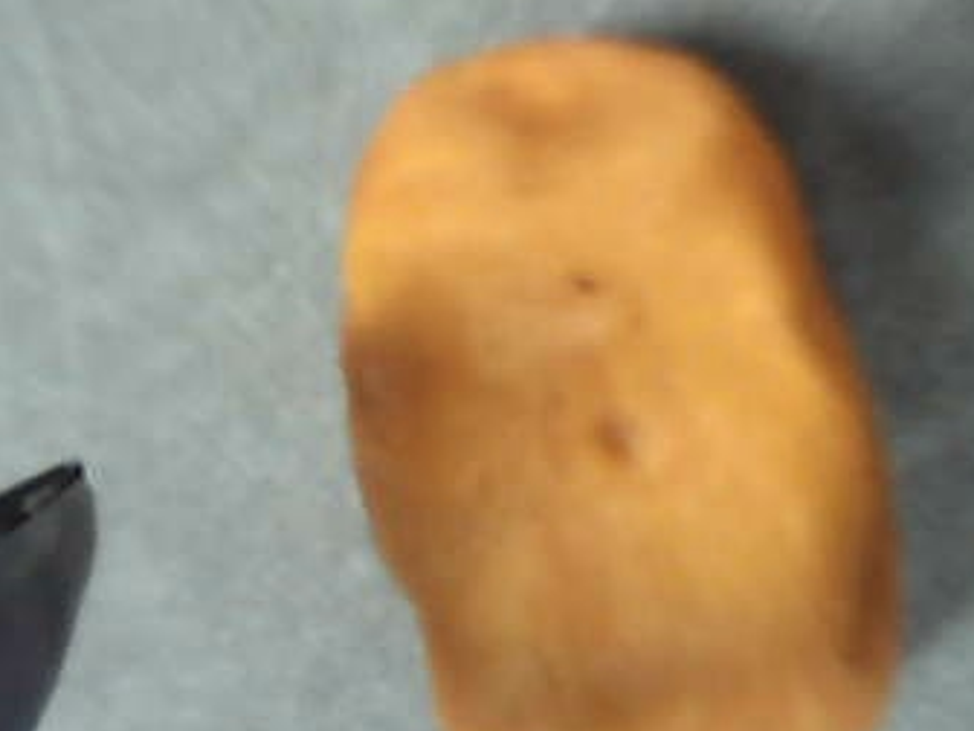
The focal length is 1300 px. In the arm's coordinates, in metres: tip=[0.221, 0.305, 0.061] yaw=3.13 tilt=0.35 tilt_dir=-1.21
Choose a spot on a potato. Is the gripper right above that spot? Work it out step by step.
Potato: pixel (621, 471)
Spot straight below the gripper: (570, 498)
Error right in the image ≈ 0.005 m
Error up in the image ≈ 0.003 m
Image right, in the arm's axes = (cos(yaw), sin(yaw)) = (cos(3.13), sin(3.13)) = (-1.000, 0.012)
Image up, in the arm's axes = (-sin(yaw), cos(yaw)) = (-0.012, -1.000)
Move = error right * image right + error up * image up = 0.005 * (-1.000, 0.012) + 0.003 * (-0.012, -1.000) = (-0.005, -0.003) m
New position = tip + move = (0.221, 0.305) + (-0.005, -0.003) = (0.216, 0.302) m
Distance to move = sqrt((-0.005)^2 + (-0.003)^2) = 0.006 m
Lined up (within 0.02 m)? 0.006 < 0.02, so yes
